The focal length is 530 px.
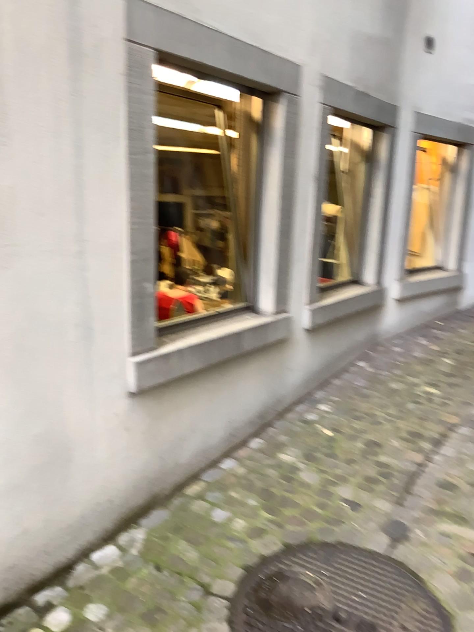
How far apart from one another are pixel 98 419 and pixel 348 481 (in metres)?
1.26

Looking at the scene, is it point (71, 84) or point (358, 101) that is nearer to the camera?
point (71, 84)

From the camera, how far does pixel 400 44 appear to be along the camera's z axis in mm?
3561

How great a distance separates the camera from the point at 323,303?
322cm

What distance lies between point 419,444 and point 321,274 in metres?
1.11

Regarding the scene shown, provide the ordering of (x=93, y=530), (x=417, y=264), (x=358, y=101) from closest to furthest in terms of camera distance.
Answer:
(x=93, y=530) < (x=358, y=101) < (x=417, y=264)

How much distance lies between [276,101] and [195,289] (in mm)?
2003

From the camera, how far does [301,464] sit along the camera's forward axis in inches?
105

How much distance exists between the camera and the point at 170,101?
2.55 m

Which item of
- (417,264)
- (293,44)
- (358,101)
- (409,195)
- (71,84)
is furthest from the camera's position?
(417,264)

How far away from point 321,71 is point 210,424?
191 centimetres

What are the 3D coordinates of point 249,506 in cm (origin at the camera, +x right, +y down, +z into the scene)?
(6, 88, 236)

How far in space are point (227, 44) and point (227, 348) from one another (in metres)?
1.32

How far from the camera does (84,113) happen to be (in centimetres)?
172

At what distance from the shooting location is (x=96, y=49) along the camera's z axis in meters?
1.72

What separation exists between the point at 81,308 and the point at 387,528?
60.4 inches

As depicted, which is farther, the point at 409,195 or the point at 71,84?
the point at 409,195

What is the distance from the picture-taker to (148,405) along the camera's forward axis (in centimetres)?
216

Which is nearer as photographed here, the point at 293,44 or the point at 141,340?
the point at 141,340

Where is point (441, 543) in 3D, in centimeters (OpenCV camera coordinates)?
(82, 94, 211)

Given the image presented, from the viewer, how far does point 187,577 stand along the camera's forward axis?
76.5 inches

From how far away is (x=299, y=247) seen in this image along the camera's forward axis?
2871mm

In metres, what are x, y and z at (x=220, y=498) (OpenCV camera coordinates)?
(-0.07, 0.86, 2.40)
